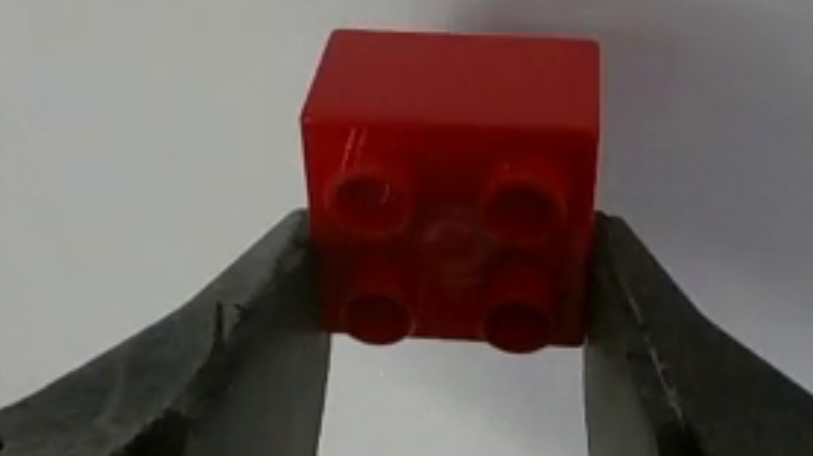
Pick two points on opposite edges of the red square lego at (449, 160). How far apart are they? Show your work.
Real size ≈ 3.6 cm
Edge pixels: (442, 337), (454, 36)
Apparent size = sqrt((454 - 442)^2 + (337 - 36)^2) = 301 px
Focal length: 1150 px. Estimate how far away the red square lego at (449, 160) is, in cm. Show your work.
Depth = focal length * real size / apparent size = 1150 * 3.6 / 301 = 13.8 cm
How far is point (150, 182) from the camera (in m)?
0.175
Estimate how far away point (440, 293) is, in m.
0.134
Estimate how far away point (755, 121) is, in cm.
15.0
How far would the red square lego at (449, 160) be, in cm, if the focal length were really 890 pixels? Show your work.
Depth = focal length * real size / apparent size = 890 * 3.6 / 301 = 10.6 cm
